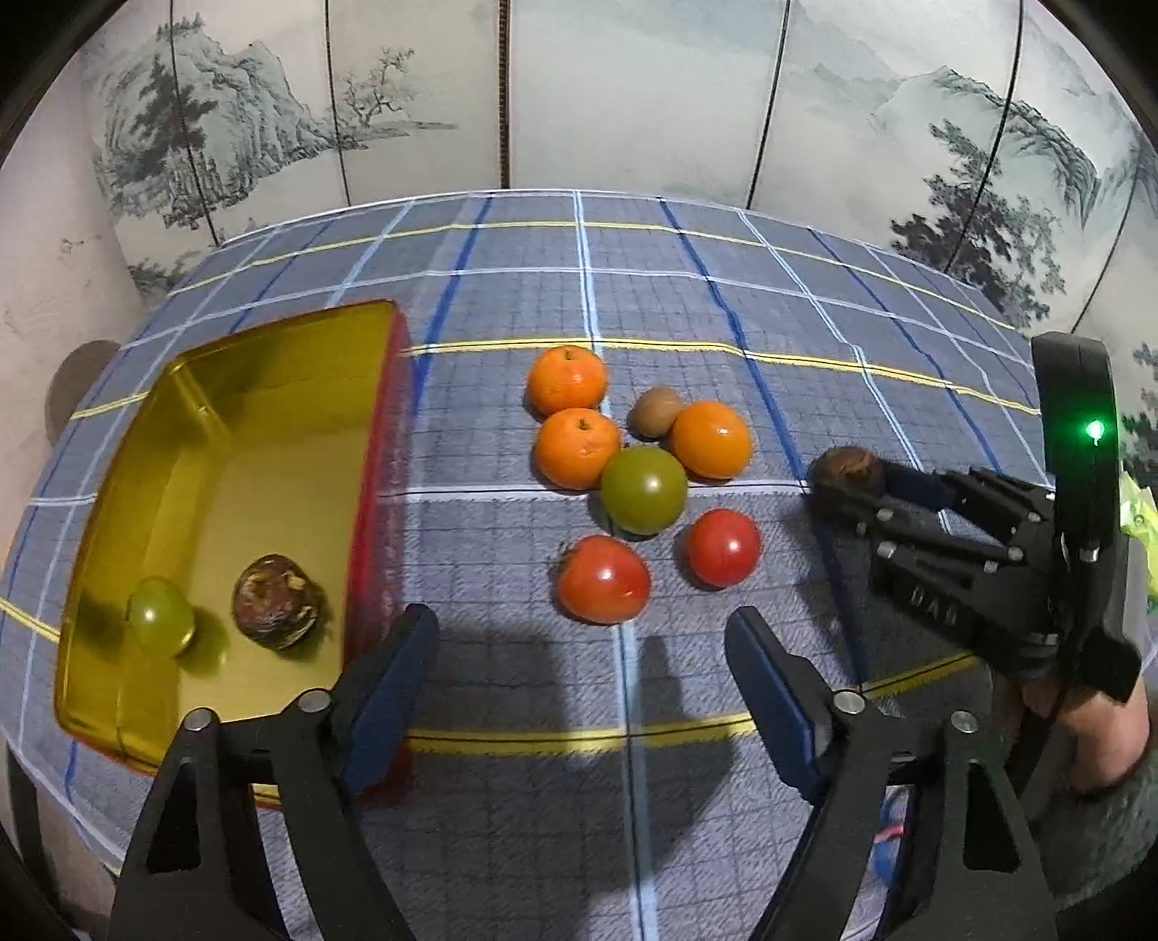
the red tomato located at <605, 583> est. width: 1.3 inches
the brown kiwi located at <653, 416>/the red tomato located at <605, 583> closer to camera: the red tomato
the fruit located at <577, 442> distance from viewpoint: 7.3 inches
